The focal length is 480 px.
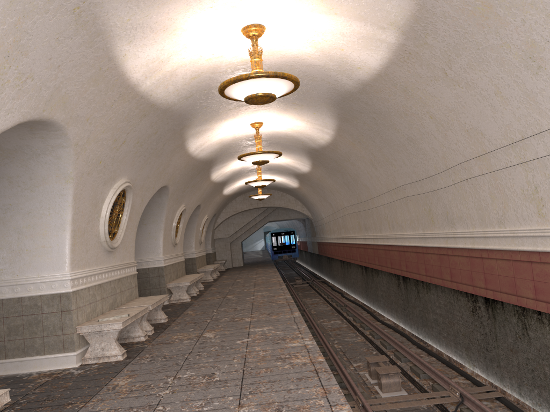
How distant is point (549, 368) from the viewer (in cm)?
544

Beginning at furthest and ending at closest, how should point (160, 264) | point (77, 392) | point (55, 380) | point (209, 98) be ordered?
point (160, 264)
point (209, 98)
point (55, 380)
point (77, 392)

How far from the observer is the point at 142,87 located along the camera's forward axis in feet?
20.3

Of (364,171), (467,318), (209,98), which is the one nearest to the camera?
(467,318)

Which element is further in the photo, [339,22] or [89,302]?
[89,302]

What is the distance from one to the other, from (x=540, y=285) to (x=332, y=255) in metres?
15.4

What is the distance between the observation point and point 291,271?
1380 inches

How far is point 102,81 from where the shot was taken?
531 cm

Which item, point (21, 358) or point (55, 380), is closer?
point (55, 380)

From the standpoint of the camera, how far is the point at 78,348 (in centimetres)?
630

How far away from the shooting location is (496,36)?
439 cm

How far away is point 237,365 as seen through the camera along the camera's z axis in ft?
17.9

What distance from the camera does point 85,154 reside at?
20.0 ft

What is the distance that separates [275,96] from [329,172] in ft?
27.9

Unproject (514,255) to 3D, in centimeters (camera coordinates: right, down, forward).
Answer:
(290, 60, 577)

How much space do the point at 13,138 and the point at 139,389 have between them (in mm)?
3094

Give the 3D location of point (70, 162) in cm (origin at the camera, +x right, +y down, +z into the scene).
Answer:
(-251, -53, 583)

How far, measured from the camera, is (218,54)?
645cm

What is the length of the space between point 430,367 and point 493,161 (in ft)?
11.2

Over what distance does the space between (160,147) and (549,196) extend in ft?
20.6

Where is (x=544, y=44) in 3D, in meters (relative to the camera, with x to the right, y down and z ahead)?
(2.27, -1.36, 4.00)

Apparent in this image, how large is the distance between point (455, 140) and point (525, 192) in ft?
4.45
